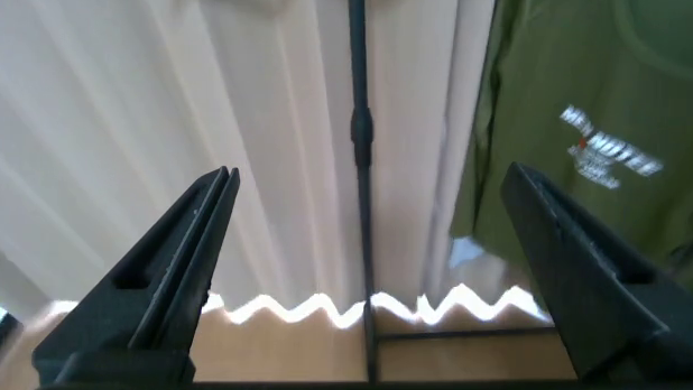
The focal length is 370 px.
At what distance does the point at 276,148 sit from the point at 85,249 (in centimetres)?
71.8

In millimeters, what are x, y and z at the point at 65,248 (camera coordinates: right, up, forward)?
(-829, -157, 1074)

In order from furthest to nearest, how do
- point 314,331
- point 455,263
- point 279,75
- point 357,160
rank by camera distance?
1. point 314,331
2. point 455,263
3. point 279,75
4. point 357,160

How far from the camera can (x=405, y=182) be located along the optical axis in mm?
867

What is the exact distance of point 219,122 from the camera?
0.745 m

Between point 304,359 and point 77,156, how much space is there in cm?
84.1

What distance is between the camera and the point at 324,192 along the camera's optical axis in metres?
0.887

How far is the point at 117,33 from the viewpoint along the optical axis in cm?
61.9

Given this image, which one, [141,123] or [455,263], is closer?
[141,123]

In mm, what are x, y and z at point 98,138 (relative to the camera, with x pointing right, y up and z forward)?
(-523, 120, 767)

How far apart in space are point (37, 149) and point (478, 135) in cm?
93.9

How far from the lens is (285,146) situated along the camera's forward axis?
0.810 meters

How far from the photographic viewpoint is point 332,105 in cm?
70.8

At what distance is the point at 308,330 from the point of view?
1.233m

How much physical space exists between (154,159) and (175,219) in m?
0.772

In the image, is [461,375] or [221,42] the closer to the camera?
[221,42]

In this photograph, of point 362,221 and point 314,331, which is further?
point 314,331

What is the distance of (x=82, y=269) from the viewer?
3.803 ft

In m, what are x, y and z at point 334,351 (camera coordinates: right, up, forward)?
(-0.038, -0.497, 1.174)

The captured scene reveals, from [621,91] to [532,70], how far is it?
0.122 meters

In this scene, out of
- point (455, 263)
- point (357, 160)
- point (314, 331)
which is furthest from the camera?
point (314, 331)

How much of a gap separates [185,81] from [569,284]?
73.5 centimetres

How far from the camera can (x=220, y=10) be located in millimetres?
585
